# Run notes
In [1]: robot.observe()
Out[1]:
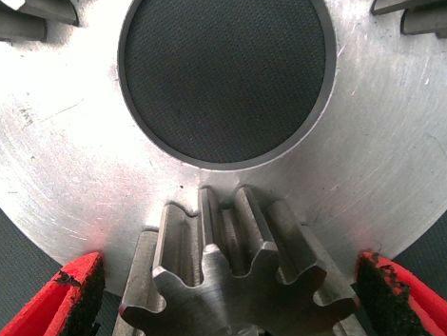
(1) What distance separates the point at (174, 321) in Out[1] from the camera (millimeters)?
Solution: About 74mm.
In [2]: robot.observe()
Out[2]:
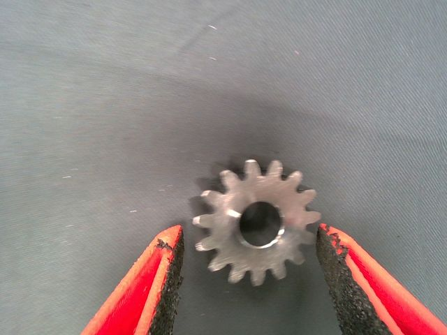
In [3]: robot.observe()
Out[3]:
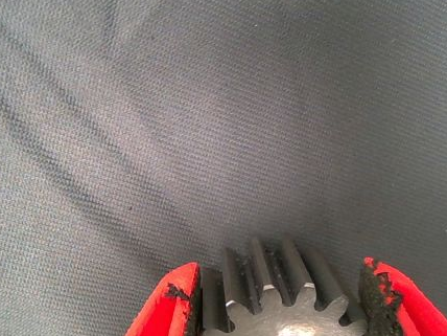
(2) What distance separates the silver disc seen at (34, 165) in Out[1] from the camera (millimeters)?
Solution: About 88mm.
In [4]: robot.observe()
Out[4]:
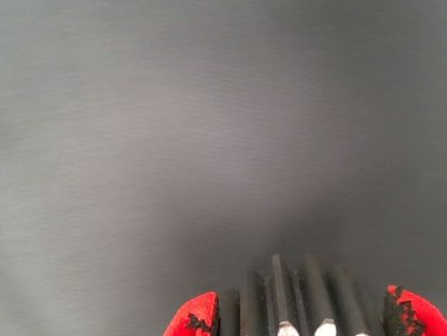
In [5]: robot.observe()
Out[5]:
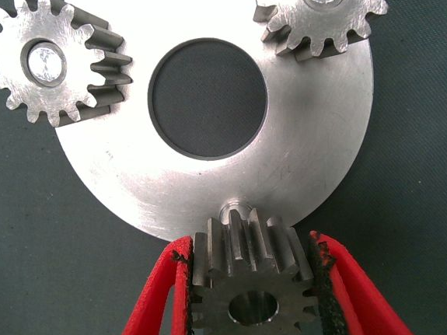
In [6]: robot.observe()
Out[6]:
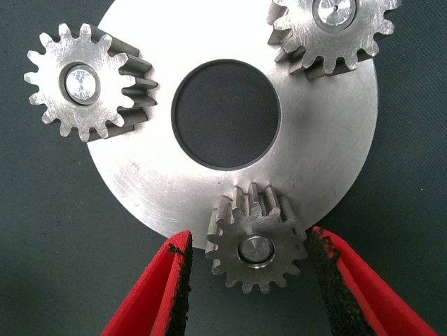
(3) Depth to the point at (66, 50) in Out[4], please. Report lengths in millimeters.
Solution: About 104mm.
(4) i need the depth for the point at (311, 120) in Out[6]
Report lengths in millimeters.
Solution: About 122mm.
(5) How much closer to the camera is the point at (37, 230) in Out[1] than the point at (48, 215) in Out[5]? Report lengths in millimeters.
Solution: 57mm.
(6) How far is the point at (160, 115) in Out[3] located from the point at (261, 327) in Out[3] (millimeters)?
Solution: About 53mm.
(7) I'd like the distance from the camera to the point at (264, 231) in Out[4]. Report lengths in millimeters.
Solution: About 114mm.
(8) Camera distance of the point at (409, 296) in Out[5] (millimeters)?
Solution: About 158mm.
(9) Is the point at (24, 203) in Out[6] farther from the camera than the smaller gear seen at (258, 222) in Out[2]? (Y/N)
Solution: Y.
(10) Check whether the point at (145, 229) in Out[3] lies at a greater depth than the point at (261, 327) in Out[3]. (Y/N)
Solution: Y.
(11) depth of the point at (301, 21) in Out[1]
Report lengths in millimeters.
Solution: About 88mm.
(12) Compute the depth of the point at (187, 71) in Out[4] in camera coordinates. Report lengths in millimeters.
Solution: About 106mm.
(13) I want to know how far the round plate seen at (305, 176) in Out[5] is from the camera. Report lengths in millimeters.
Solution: About 133mm.
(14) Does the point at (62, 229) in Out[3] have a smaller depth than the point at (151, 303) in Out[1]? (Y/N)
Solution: N.
